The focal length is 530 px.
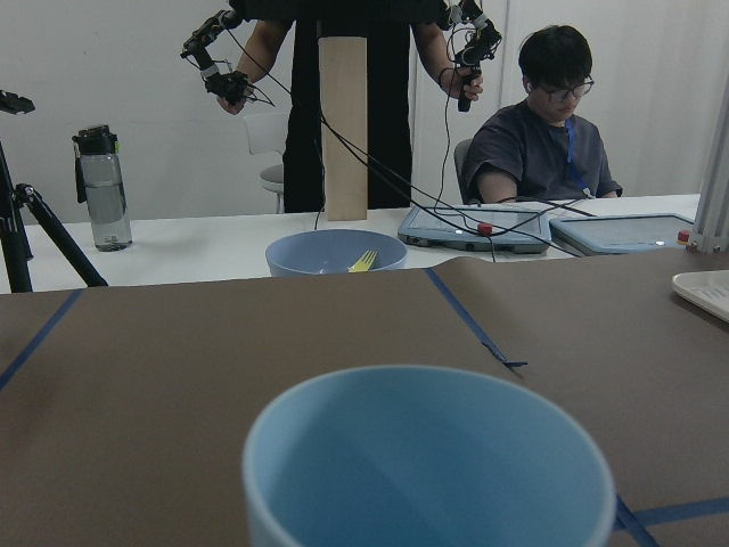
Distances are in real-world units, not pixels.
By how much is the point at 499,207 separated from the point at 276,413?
1212mm

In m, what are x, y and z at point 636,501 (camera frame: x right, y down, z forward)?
(0.155, 0.129, 0.302)

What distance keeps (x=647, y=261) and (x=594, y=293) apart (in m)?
0.142

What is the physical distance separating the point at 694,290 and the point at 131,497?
56.9 cm

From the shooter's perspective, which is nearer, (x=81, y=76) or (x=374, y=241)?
(x=374, y=241)

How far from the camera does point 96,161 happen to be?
94.8 centimetres

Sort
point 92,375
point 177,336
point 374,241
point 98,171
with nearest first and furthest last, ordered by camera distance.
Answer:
point 92,375 < point 177,336 < point 374,241 < point 98,171

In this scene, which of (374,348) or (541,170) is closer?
(374,348)

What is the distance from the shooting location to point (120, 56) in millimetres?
2146

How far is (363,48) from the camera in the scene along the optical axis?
3.595 ft

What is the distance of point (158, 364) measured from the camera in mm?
443

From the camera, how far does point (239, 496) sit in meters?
0.306

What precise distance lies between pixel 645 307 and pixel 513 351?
0.182 m

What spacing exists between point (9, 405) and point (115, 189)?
68.2cm

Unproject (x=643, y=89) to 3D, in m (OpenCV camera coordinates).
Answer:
(1.363, -0.918, 2.591)

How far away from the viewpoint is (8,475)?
321mm

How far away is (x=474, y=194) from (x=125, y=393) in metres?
1.366

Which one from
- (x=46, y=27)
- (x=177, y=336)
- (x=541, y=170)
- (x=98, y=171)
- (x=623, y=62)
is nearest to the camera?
(x=177, y=336)

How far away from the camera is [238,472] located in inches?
12.80

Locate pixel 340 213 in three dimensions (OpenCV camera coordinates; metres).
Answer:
(-0.057, -0.143, 1.203)

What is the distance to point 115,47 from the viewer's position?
6.984ft

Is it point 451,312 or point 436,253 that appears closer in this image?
point 451,312

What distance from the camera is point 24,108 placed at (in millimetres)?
725
